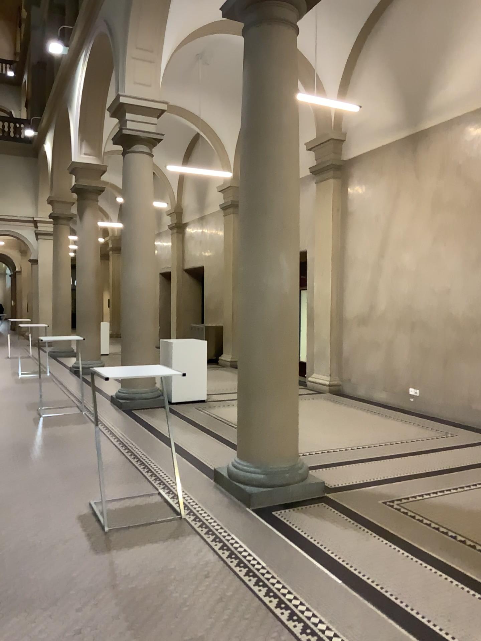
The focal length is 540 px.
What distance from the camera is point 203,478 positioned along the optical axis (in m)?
4.82

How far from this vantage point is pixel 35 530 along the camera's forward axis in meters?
3.76

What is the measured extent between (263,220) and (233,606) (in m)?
2.82

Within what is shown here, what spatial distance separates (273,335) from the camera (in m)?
4.42

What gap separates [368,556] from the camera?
3.43 m

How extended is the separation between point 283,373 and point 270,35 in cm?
279

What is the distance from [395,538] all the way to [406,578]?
56 centimetres

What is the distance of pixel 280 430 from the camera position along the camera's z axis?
445cm

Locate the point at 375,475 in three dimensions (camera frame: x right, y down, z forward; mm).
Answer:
(1242, 1479, 4883)

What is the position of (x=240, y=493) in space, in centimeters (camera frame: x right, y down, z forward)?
(1, 145, 432)

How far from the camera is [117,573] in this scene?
3.19 metres

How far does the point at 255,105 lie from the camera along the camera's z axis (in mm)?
4449

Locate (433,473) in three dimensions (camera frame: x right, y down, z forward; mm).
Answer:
(1778, 1466, 4914)

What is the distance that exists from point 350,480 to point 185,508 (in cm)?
153

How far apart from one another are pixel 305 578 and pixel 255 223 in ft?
8.72

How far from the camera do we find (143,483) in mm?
4715

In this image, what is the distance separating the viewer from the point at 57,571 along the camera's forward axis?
3.21 metres
